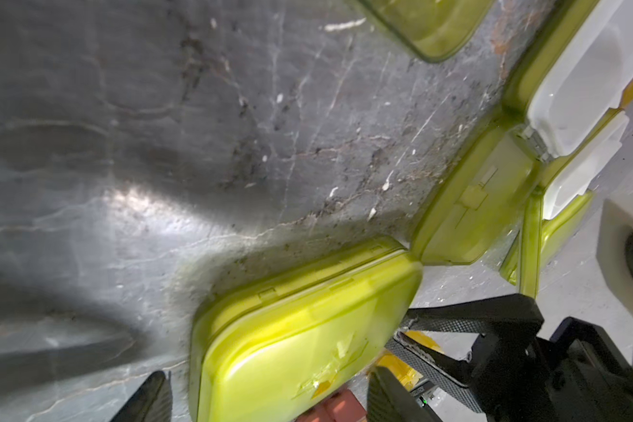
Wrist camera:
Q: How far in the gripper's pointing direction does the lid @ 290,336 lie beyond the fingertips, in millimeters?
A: 9 millimeters.
